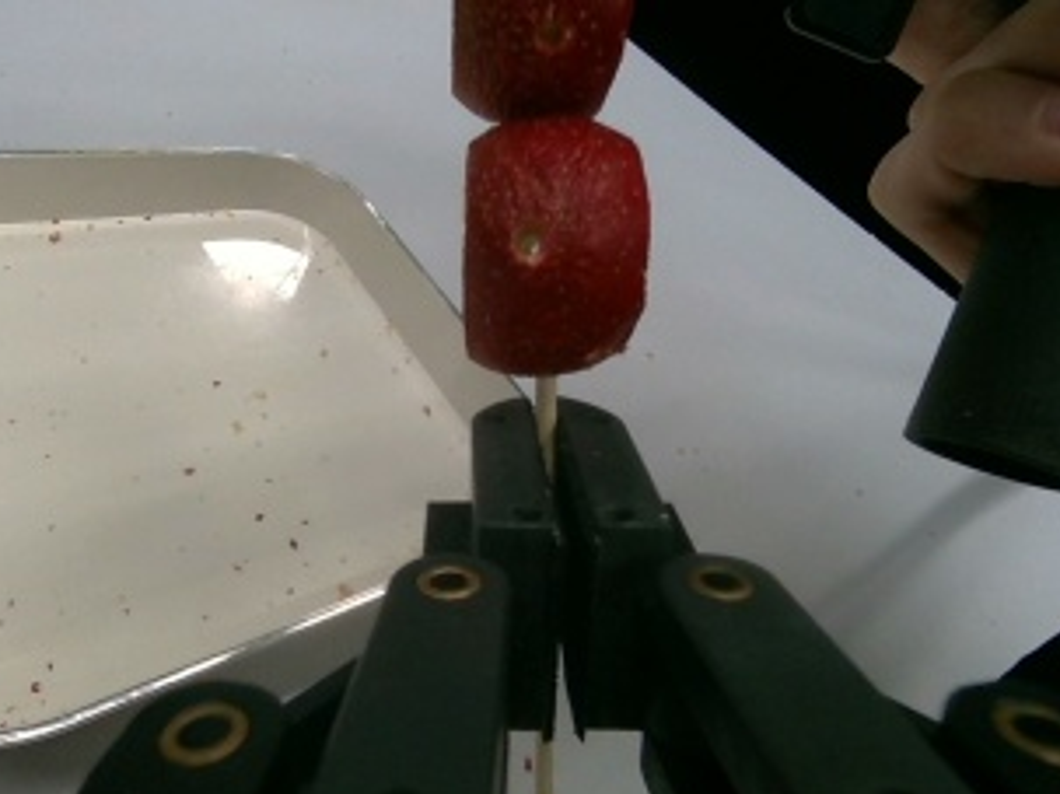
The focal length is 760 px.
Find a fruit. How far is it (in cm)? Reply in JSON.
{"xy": [557, 180], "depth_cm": 7.9}
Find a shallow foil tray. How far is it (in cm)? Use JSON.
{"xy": [113, 390], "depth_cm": 17.5}
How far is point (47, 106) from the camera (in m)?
0.244
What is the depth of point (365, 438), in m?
0.193
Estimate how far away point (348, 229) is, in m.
0.239
